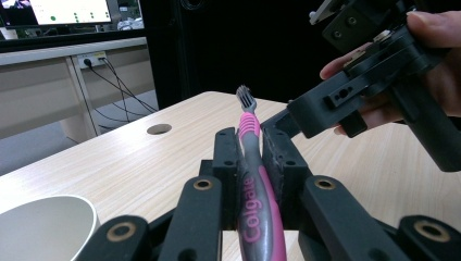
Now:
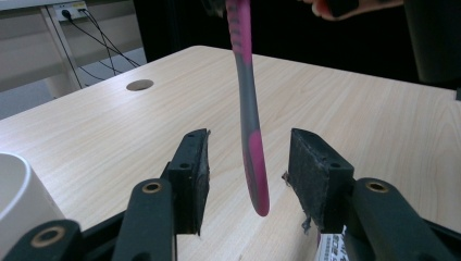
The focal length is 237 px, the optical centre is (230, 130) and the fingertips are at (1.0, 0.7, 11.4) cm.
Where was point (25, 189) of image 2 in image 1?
[94, 226]
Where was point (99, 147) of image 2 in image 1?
[126, 188]
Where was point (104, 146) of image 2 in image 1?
[131, 187]
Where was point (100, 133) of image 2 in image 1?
[126, 174]
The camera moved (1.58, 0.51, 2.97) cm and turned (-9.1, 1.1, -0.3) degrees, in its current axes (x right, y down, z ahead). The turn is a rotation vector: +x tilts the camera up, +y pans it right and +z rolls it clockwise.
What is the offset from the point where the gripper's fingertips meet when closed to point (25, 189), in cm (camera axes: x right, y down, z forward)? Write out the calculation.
Same point in image 1: (94, 226)
Lens distortion: small
With the camera's turn undone = (94, 226) rotated by (9.1, -1.1, 0.3) degrees = (94, 185)
Disparity in x = 94 - 25 = 69 px
Pixels from centre = 94 - 230 = -136 px
Depth = (focal length * move right - pixels from centre * move ahead) / disparity = (237 * 1.58 - (-136) * 2.97) / 69 = (374.46 - (-403.92)) / 69 = 778.38 / 69 = 11.3 cm
Right of the camera: about -9.9 cm
Down from the camera: about 2.9 cm
Offset = (right, down, depth) - fingertips = (-9.9, 2.9, 11.3) - (1.0, 0.7, 11.4) = (-10.9, 2.2, -0.1) cm
Between the fingers? no
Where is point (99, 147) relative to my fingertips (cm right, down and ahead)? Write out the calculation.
Same point in image 1: (126, 188)
Lens distortion: small
With the camera's turn undone = (126, 188) rotated by (9.1, -1.1, 0.3) degrees = (123, 149)
Disparity in x = 123 - 99 = 24 px
Pixels from centre = 123 - 230 = -107 px
Depth = (focal length * move right - pixels from centre * move ahead) / disparity = (237 * 1.58 - (-107) * 2.97) / 24 = (374.46 - (-317.79)) / 24 = 692.25 / 24 = 28.8 cm
Right of the camera: about -16.1 cm
Down from the camera: about 2.1 cm
Offset = (right, down, depth) - fingertips = (-16.1, 2.1, 28.8) - (1.0, 0.7, 11.4) = (-17.1, 1.4, 17.4) cm
Between the fingers? no
